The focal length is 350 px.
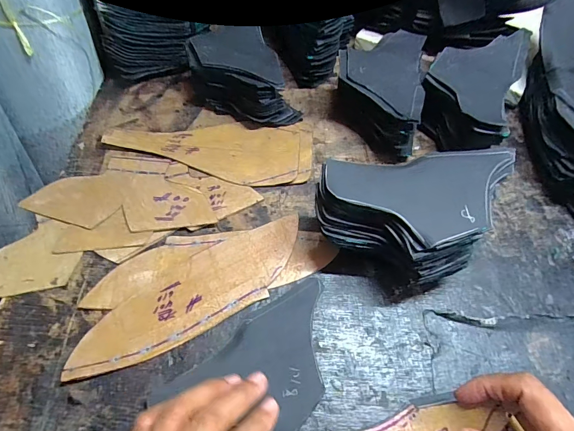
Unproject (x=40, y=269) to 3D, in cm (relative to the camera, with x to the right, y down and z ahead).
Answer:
(-20.6, 4.5, 29.7)

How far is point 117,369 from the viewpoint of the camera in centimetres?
25.8

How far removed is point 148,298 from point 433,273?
0.225 meters

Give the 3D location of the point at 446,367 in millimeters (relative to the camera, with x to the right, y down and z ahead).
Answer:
(122, 116, 271)

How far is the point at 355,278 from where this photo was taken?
31.0cm

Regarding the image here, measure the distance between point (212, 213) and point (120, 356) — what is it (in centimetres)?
13.9

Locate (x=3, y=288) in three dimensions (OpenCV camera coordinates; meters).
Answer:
(-0.229, 0.059, 0.287)

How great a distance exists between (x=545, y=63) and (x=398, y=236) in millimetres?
304

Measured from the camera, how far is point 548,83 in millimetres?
379

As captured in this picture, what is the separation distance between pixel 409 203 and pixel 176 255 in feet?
0.652

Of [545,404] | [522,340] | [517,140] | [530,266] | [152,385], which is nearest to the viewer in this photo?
[545,404]

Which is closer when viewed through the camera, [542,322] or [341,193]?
[341,193]

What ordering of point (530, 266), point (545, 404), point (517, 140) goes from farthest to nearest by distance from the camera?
point (517, 140), point (530, 266), point (545, 404)

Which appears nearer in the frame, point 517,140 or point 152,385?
point 152,385

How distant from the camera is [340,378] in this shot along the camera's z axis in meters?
0.264

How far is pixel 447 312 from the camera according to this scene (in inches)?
11.60

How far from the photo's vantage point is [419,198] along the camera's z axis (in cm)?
26.5

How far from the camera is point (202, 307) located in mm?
287

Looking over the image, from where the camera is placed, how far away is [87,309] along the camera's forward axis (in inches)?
11.09

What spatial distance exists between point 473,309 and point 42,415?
13.08 inches

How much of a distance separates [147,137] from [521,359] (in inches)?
15.91

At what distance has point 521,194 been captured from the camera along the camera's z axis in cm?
36.8

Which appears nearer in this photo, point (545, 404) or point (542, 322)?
point (545, 404)
